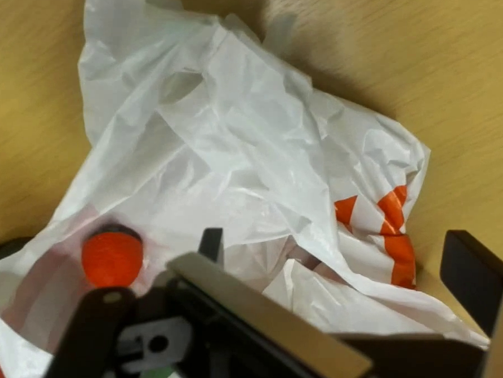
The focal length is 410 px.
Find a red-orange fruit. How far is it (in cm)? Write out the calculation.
Position in the image: (112, 260)
Endpoints: (81, 255), (143, 255)
Apparent size = 143 − 81 = 62 px
Physical size ≈ 4.4 cm
Distance from the camera = focal length × physical size ÷ apparent size = 410 × 4.4 ÷ 62 = 29.1 cm
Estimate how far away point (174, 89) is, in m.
0.232
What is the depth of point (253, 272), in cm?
35.8
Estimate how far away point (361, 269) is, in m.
0.273
